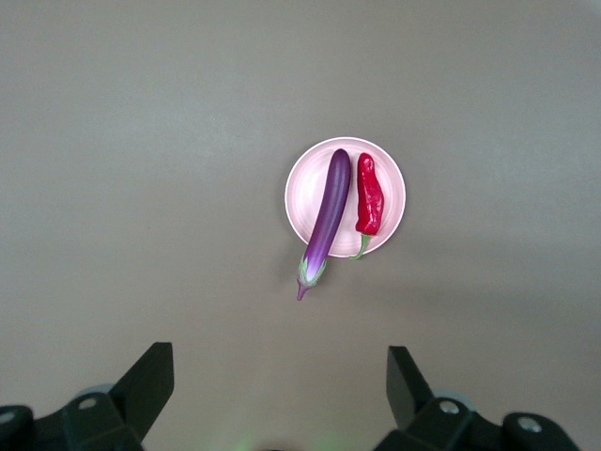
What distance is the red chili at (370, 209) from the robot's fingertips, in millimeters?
The red chili at (370, 209) is 446 millimeters away.
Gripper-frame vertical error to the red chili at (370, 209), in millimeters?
For the arm to point straight at the red chili at (370, 209), its up/down shift in the gripper frame is 58 millimeters up.
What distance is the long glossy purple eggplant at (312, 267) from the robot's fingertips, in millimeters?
The long glossy purple eggplant at (312, 267) is 404 millimeters away.
